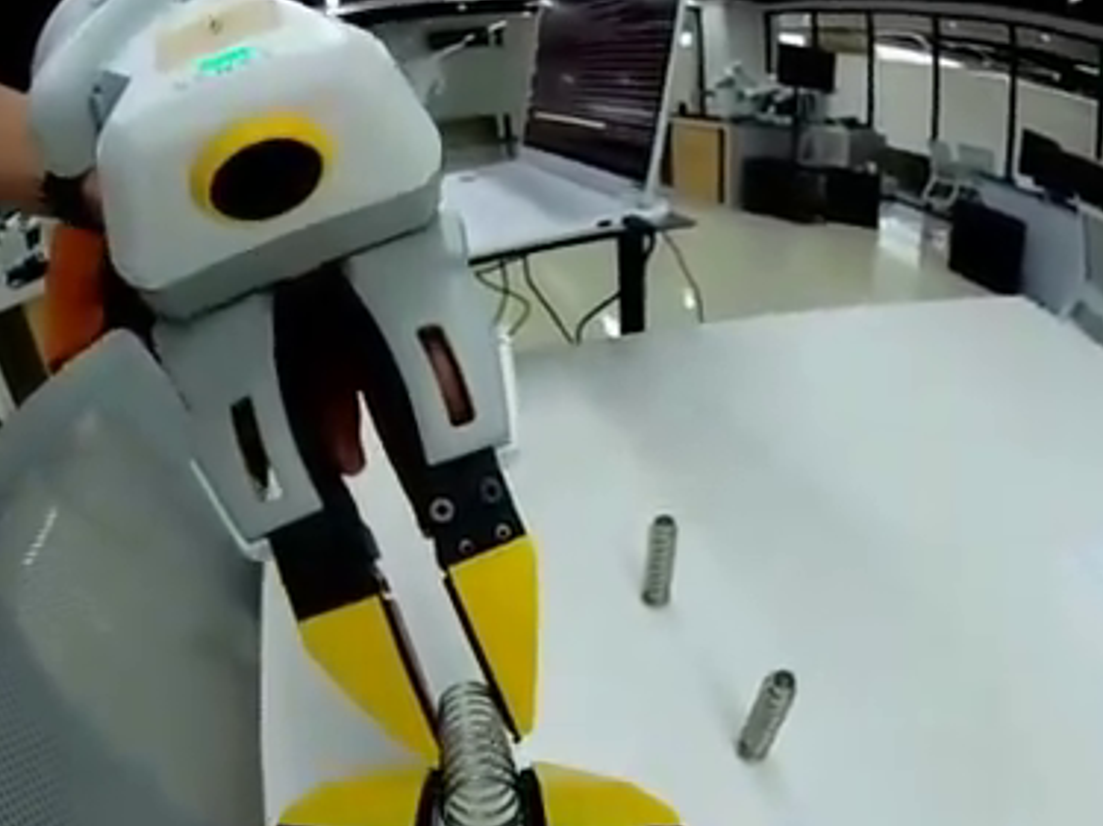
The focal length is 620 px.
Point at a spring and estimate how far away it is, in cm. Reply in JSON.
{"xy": [475, 739], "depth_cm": 12.9}
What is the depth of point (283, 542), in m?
0.140
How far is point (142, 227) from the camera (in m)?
0.105
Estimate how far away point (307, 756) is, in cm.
28.5
